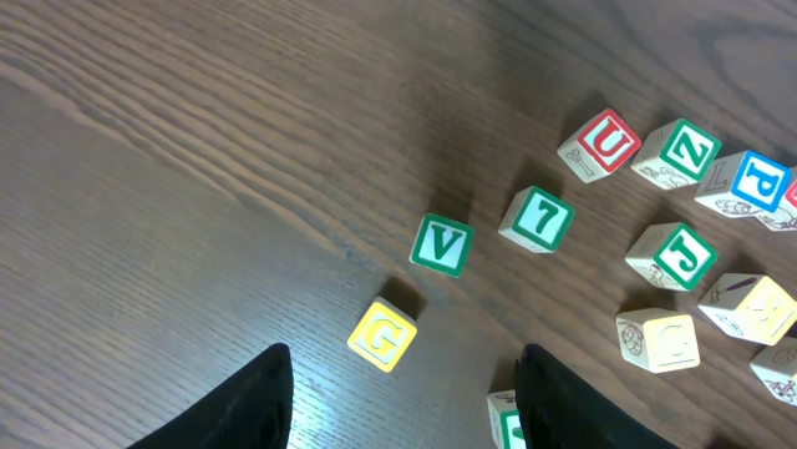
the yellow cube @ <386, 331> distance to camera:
22.9cm
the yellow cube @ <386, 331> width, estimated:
3.0cm
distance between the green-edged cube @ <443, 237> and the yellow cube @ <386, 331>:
6.2cm
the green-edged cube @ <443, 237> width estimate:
3.1cm
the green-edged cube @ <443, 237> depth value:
23.3cm
